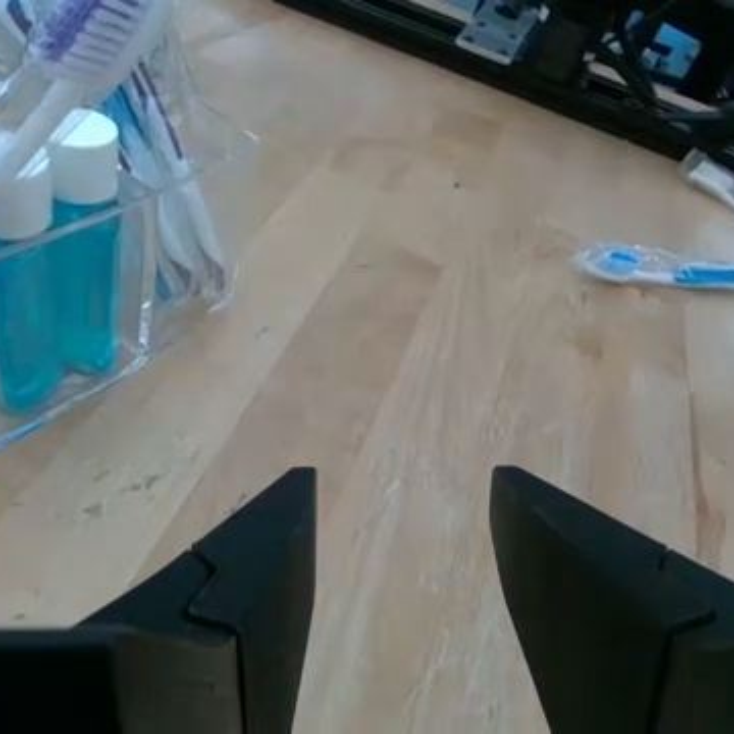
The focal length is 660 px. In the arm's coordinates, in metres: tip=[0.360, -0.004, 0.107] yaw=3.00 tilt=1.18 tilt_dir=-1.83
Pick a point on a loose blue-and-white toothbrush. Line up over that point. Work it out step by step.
Loose blue-and-white toothbrush: at (692, 270)
Where the gripper would land: (271, 721)
Error right in the picture ≈ 0.239 m
Error up in the picture ≈ 0.274 m
Picture right, in the arm's axes = (cos(yaw), sin(yaw)) = (cos(3.00), sin(3.00)) = (-0.990, 0.141)
Picture up, in the arm's axes = (-sin(yaw), cos(yaw)) = (-0.141, -0.990)
Move = error right * picture right + error up * picture up = 0.239 * (-0.990, 0.141) + 0.274 * (-0.141, -0.990) = (-0.275, -0.238) m
Goal = tip + move = (0.360, -0.004) + (-0.275, -0.238) = (0.085, -0.242) m
Length of the move = sqrt((-0.275)^2 + (-0.238)^2) = 0.364 m
Lined up before the move (within 0.02 m)? 0.364 >= 0.02, so no
